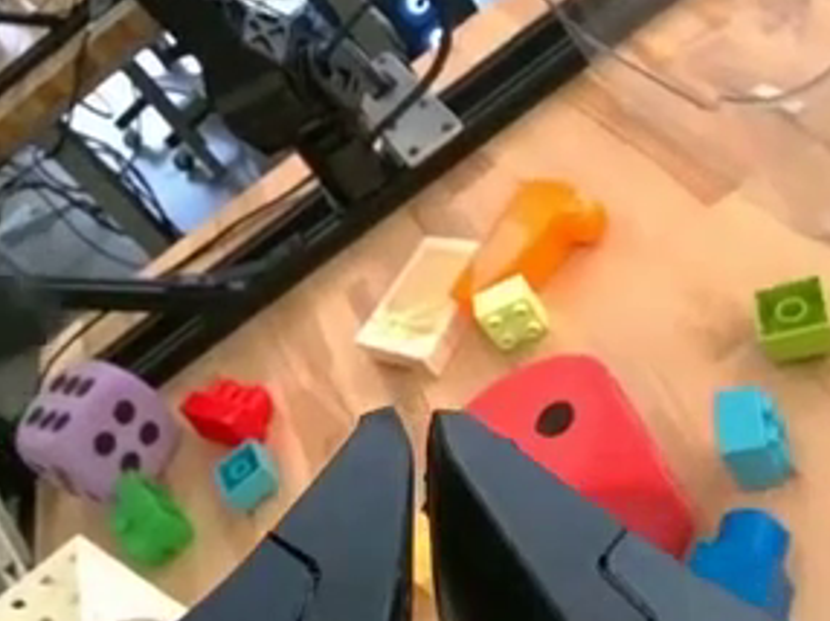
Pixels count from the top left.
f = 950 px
Would the left-right distance between the purple die @ (100, 428) and the orange block @ (552, 221) start shrinking if the purple die @ (100, 428) rolled toward the left of the picture?
No.
Does dragging the purple die @ (100, 428) leftward take it away from the middle of the image?
Yes.
If each half of the frame held a separate inventory, which half's inventory, left or right, would contain the orange block @ (552, 221)?
Right.
Which would need a bigger patch of clear table to be put down, the light blue block @ (750, 428) or the purple die @ (100, 428)?
The purple die.
If pixel size alone were used to judge real size, would that method overestimate or underestimate the light blue block @ (750, 428) relative to the purple die @ (100, 428)?
Overestimate.
If you wanted to hide one of these under the other, which would go underneath, the light blue block @ (750, 428) or the purple die @ (100, 428)?
The light blue block.
